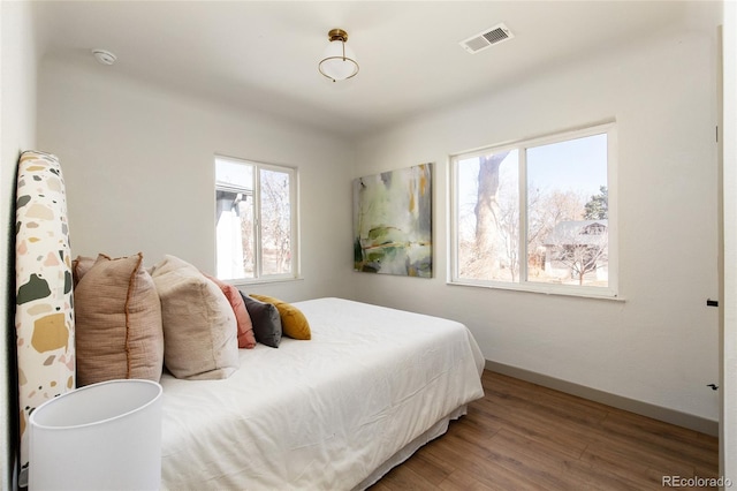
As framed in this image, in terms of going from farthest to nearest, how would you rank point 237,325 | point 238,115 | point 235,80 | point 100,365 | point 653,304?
1. point 238,115
2. point 235,80
3. point 653,304
4. point 237,325
5. point 100,365

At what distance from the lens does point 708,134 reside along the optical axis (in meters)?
2.07

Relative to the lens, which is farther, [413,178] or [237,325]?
[413,178]

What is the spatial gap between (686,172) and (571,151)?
774 mm

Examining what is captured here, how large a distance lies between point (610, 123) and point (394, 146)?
2.15 metres

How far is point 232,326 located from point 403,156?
115 inches

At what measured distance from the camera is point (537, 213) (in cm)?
295

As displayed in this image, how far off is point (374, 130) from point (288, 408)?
3540mm

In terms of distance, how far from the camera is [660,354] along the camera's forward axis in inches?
89.3

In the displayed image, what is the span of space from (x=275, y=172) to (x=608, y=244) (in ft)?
11.0

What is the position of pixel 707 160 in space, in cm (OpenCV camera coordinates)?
(215, -54, 207)

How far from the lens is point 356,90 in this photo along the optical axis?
3.05 meters

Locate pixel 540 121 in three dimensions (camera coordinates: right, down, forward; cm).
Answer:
(148, -106, 281)

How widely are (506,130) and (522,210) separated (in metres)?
0.75

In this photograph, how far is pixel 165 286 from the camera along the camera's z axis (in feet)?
4.75

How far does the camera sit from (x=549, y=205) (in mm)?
2861

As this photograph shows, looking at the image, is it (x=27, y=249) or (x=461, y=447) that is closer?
(x=27, y=249)

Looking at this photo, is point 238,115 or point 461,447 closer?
point 461,447

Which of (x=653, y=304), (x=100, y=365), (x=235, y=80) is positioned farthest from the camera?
(x=235, y=80)

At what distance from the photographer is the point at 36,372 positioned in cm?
88

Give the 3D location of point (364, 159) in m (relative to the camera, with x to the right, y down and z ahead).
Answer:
(-0.05, -1.14, 4.37)

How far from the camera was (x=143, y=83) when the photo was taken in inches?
111

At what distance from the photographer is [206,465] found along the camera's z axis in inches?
43.3
